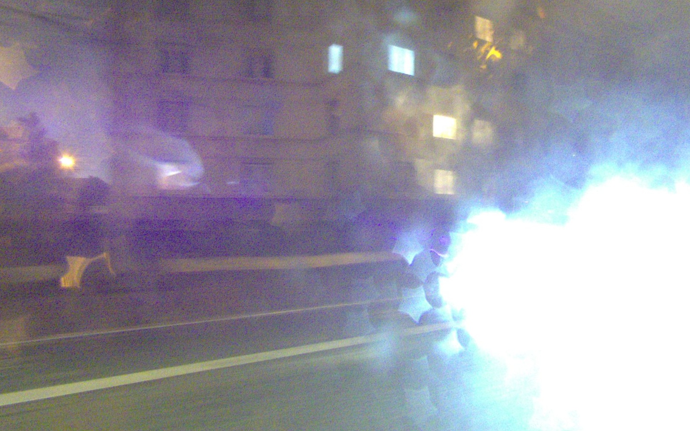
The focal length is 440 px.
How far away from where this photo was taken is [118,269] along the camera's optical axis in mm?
8503

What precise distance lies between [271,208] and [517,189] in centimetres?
1563

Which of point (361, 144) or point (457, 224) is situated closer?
point (361, 144)

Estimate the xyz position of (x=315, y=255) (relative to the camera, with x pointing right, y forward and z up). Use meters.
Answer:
(-0.78, 11.79, -1.03)

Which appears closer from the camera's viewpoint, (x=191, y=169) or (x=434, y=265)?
(x=434, y=265)

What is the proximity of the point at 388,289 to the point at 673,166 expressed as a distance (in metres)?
43.0

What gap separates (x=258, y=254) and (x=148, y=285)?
307cm

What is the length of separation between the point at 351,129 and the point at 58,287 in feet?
49.9

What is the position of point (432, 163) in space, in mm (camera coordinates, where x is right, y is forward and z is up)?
(4735, 23795, 2721)

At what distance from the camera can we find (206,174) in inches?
908

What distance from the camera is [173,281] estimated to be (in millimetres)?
9406

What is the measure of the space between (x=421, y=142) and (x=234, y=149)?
10.0m

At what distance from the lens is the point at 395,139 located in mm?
22426

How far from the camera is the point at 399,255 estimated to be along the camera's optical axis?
13.3 m

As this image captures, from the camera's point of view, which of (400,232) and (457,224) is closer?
(400,232)

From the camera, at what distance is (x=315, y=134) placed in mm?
23965

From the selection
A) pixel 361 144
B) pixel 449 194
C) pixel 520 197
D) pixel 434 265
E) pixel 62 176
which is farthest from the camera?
pixel 520 197

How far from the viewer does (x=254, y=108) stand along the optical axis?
77.9 ft

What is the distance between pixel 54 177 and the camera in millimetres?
12548

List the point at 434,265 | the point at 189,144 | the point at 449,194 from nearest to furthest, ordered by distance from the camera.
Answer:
the point at 434,265 → the point at 189,144 → the point at 449,194

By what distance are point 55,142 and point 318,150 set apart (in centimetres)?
1310

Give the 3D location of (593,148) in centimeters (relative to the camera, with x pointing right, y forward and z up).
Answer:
(1835, 3272, 473)

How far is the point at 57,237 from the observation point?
28.5ft
